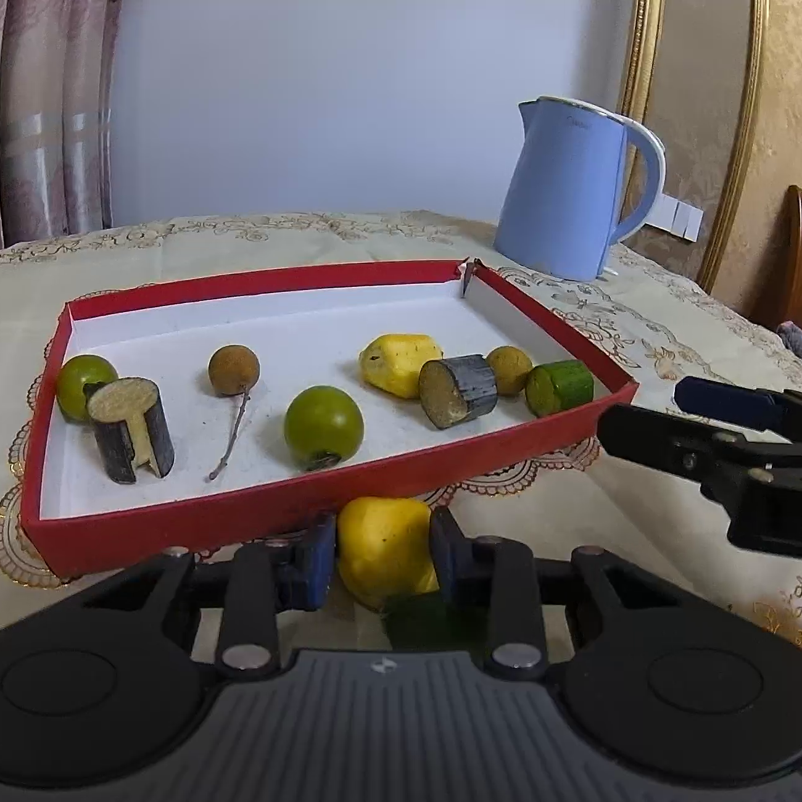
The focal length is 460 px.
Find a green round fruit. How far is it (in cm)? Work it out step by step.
Location: (323, 421)
Edge pixels: (286, 442), (359, 409)
Size in the image = sqrt((359 - 286)^2 + (442 - 409)^2) = 80 px
Physical size ≈ 3.4 cm
Distance from the camera = focal length * physical size / size in the image = 460 * 3.4 / 80 = 19.6 cm
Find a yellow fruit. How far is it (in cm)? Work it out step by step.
Location: (392, 360)
Edge pixels: (381, 389), (413, 334)
Size in the image = sqrt((413 - 381)^2 + (389 - 334)^2) = 64 px
Physical size ≈ 3.6 cm
Distance from the camera = focal length * physical size / size in the image = 460 * 3.6 / 64 = 25.9 cm
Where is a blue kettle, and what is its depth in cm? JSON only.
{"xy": [559, 226], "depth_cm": 50.7}
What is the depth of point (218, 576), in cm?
9.4
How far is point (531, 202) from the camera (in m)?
0.51
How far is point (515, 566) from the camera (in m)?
0.09
